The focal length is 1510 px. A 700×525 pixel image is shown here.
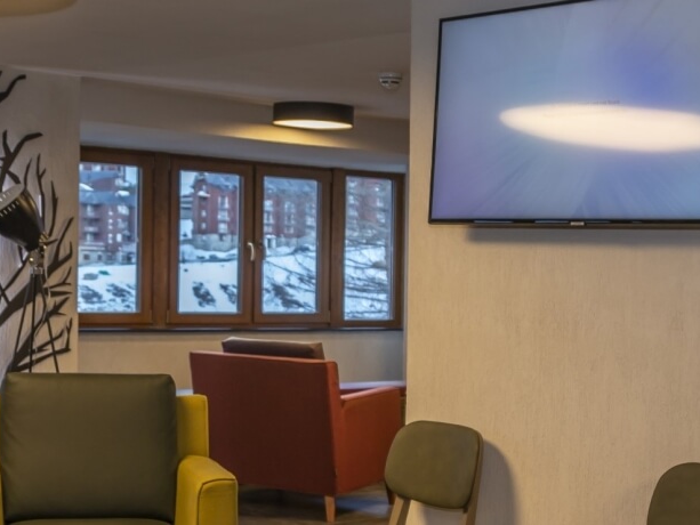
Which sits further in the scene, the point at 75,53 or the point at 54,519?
the point at 75,53

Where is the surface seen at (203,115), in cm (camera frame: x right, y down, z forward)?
(-79, -79, 806)

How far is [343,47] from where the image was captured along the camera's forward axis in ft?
19.6

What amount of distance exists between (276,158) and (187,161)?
60cm

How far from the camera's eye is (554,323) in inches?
168

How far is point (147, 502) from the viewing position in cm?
452

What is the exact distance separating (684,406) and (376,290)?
6547 millimetres

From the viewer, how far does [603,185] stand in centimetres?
396

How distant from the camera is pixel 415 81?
4552 mm

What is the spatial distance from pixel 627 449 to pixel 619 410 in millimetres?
106

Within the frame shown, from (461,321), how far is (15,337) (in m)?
2.81

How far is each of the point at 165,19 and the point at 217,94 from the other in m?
2.57

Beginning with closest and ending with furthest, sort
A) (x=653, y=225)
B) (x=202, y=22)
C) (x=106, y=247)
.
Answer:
(x=653, y=225) < (x=202, y=22) < (x=106, y=247)

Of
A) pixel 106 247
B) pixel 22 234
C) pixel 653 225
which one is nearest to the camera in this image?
pixel 653 225

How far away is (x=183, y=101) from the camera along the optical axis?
7917mm

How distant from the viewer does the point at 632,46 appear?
3888mm

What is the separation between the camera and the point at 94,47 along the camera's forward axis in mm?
5950

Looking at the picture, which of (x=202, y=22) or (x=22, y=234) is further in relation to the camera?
(x=22, y=234)

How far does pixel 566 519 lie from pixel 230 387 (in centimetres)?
276

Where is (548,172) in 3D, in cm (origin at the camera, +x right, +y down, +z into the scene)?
(53, -24, 408)

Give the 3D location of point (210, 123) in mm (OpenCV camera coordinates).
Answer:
(-754, -749, 8120)

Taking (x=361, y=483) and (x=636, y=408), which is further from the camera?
(x=361, y=483)

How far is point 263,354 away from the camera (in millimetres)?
6844
